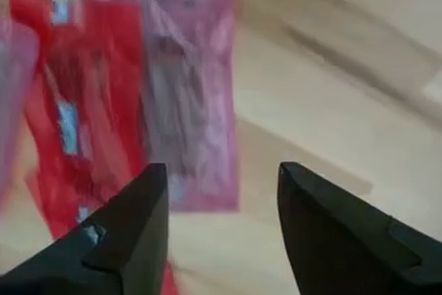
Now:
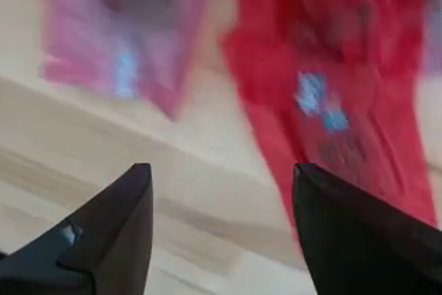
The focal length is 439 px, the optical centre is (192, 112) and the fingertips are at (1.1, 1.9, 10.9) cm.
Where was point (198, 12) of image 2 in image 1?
[9, 161]
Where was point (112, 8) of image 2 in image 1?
out of view
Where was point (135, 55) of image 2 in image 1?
out of view
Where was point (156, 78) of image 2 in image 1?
out of view
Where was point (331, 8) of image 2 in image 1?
[90, 171]
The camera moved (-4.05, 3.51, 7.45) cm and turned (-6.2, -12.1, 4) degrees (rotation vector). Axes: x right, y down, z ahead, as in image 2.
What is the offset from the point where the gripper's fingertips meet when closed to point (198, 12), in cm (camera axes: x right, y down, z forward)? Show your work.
In image 1: (9, 161)
Lens distortion: small
Without the rotation = (9, 161) rotated by (6.2, 12.1, -4) degrees = (113, 120)
Disparity in y = 120 - 12 = 108 px
Pixels from centre = 120 - 112 = 8 px
Depth = (focal length * move down - pixels from centre * move ahead) / disparity = (439 * 3.51 - 8 * 7.45) / 108 = (1540.89 - 59.6) / 108 = 1481.29 / 108 = 13.7 cm
Right of the camera = (x - centre x) * depth / focal length = (198 - 192) * 13.7 / 439 = 0.2 cm
Down from the camera = (y - centre y) * depth / focal length = (12 - 112) * 13.7 / 439 = -3.1 cm
Offset = (right, down, depth) - fingertips = (0.2, -3.1, 13.7) - (1.1, 1.9, 10.9) = (-0.9, -5.0, 2.8) cm
Between the fingers? no
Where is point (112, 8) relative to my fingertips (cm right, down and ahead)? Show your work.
In image 1: out of view, so can't triangulate
Depth ~ 14.2 cm
Right of the camera = (x - centre x) * depth / focal length = (112 - 192) * 14.2 / 439 = -2.6 cm
Down from the camera = (y - centre y) * depth / focal length = (8 - 112) * 14.2 / 439 = -3.4 cm
Offset = (right, down, depth) - fingertips = (-2.6, -3.4, 14.2) - (1.1, 1.9, 10.9) = (-3.7, -5.3, 3.3) cm
Between the fingers? no
